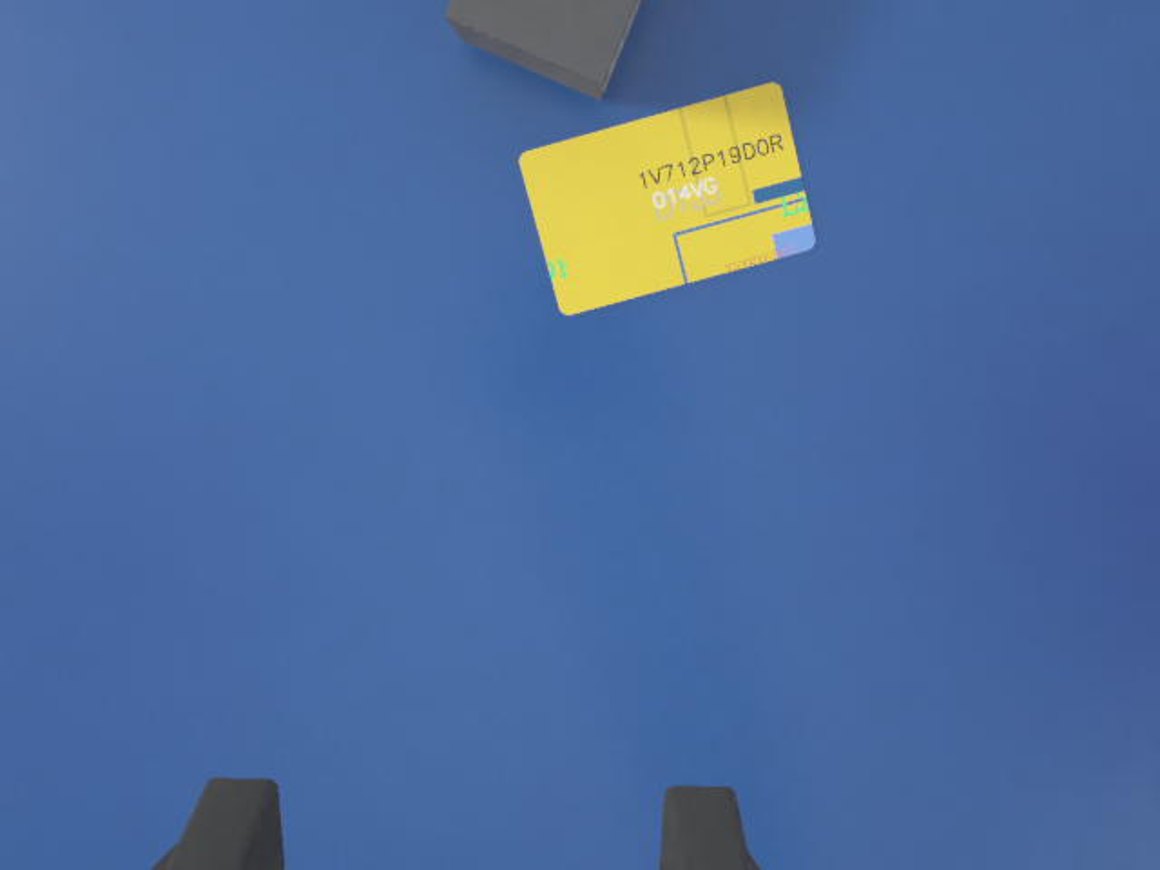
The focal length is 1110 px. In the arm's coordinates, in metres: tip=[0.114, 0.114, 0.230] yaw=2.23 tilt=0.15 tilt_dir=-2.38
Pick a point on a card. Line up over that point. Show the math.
Card: pixel (669, 200)
Spot straight below the gripper: (544, 428)
Gap right in the image ~ 0.039 m
Gap up in the image ~ 0.076 m
Image right, in the arm's axes = (cos(yaw), sin(yaw)) = (cos(2.23), sin(2.23)) = (-0.612, 0.790)
Image up, in the arm's axes = (-sin(yaw), cos(yaw)) = (-0.790, -0.612)
Move = gap right * image right + gap up * image up = 0.039 * (-0.612, 0.790) + 0.076 * (-0.790, -0.612) = (-0.084, -0.016) m
New position = tip + move = (0.114, 0.114) + (-0.084, -0.016) = (0.030, 0.098) m
Distance to move = sqrt((-0.084)**2 + (-0.016)**2) = 0.086 m
Lined up before the move (within 0.02 m)? 0.086 >= 0.02, so no
